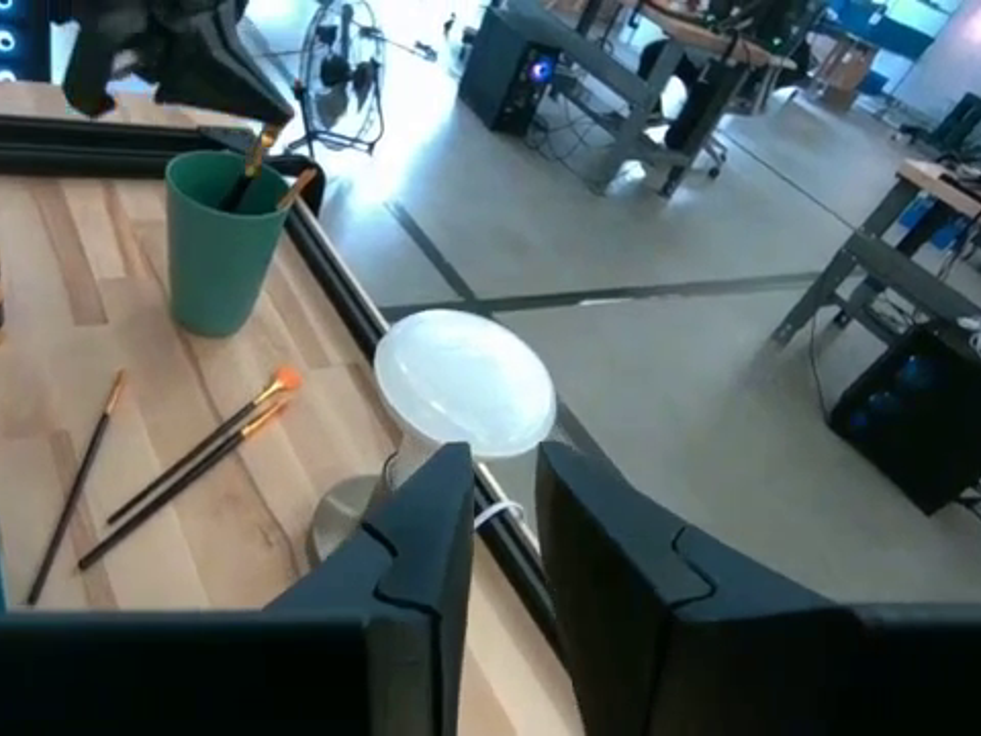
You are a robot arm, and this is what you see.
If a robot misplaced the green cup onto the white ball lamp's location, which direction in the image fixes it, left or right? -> Left
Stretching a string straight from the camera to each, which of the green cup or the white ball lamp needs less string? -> The white ball lamp
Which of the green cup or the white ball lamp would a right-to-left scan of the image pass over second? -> The green cup
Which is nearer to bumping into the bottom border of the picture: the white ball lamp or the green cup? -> The white ball lamp
